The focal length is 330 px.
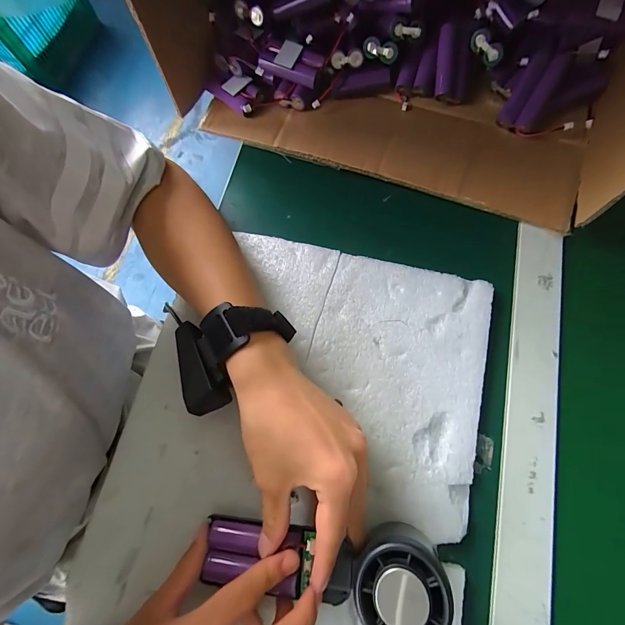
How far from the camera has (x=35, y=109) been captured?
0.205 m

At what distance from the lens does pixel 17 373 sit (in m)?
0.202

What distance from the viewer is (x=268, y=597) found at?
0.226 m

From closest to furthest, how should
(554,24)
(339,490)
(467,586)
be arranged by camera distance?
1. (339,490)
2. (467,586)
3. (554,24)

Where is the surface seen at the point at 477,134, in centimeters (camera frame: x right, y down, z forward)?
(18.0, -19.4, 36.2)

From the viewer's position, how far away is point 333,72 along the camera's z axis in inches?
13.94

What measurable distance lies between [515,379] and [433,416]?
0.081 metres

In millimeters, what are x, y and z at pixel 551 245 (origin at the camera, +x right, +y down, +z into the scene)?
(225, -63, 312)

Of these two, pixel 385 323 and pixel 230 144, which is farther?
pixel 230 144

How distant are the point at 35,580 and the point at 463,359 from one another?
0.396 metres

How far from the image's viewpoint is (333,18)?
0.350 meters

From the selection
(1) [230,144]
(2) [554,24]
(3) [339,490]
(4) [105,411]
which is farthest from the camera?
(1) [230,144]

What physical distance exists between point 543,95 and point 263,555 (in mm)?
484

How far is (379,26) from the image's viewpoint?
34.2 centimetres

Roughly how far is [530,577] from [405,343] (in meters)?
0.191

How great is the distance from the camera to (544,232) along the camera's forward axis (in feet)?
1.038

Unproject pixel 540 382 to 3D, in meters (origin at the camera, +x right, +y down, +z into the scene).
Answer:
(0.192, 0.059, 0.280)

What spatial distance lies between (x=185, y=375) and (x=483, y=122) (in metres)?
0.390

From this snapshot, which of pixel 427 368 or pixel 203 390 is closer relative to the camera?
pixel 203 390

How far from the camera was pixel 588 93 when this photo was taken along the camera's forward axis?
34.2cm

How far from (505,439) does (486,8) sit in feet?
1.353

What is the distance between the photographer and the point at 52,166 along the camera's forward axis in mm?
209

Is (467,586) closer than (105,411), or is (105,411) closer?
(467,586)
